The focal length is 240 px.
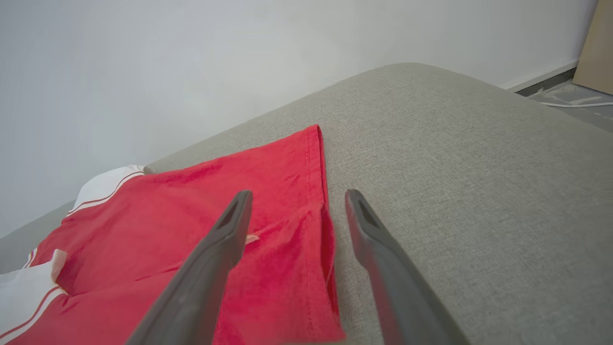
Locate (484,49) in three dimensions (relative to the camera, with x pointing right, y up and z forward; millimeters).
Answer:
(423, 336, 544)

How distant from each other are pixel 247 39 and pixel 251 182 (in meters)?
0.366

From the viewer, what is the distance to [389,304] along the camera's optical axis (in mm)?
66

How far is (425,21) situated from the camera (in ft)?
1.623

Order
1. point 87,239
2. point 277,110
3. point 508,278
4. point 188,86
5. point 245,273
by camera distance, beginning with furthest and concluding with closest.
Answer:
point 188,86 → point 277,110 → point 87,239 → point 245,273 → point 508,278

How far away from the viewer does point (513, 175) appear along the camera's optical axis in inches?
6.49

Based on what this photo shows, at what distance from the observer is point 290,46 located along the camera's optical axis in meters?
0.486

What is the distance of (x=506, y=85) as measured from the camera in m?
0.605

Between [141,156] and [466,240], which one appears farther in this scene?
[141,156]

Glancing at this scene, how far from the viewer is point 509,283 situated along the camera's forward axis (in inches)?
4.96

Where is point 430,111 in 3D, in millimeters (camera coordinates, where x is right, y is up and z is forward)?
(126, 80, 240)

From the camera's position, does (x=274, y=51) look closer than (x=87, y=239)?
No

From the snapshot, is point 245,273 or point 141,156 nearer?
point 245,273

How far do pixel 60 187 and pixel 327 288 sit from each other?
2.519ft

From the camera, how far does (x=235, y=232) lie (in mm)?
85

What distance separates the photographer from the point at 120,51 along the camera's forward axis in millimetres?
441

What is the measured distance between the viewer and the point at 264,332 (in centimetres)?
14.2

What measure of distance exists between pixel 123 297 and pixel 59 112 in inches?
21.54

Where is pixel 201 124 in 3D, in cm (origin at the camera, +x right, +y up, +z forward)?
(-24.5, 15.3, 54.5)

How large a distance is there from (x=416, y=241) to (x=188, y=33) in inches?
21.08

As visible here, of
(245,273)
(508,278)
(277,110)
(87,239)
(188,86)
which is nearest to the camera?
(508,278)

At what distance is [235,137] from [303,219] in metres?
0.246

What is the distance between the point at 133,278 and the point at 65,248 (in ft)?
0.514
